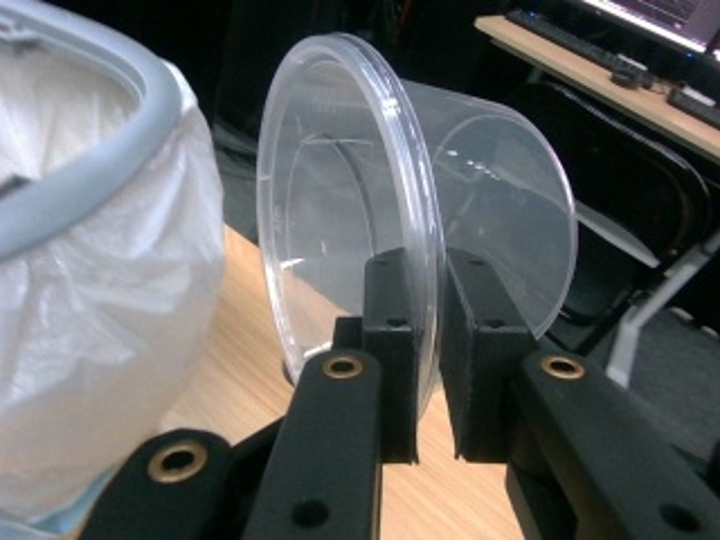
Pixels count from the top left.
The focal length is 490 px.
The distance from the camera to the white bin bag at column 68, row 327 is 15.3cm.
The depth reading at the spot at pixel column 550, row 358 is 7.3cm.
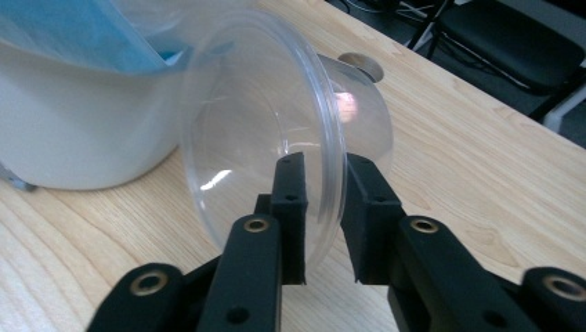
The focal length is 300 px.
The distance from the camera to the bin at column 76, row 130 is 13.1cm.
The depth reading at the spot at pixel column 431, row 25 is 92.5cm.
